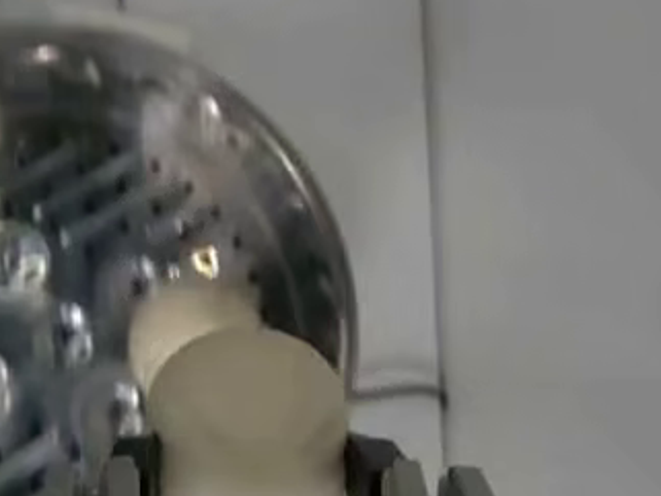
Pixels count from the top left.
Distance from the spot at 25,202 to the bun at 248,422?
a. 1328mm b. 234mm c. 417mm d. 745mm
b
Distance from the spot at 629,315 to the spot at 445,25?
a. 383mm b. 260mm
a
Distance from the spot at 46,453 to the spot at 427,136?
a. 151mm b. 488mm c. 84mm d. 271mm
b
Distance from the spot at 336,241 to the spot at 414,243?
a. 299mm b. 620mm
a
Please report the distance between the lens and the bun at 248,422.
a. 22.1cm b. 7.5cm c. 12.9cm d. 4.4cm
a
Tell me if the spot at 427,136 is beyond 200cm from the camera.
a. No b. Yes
a
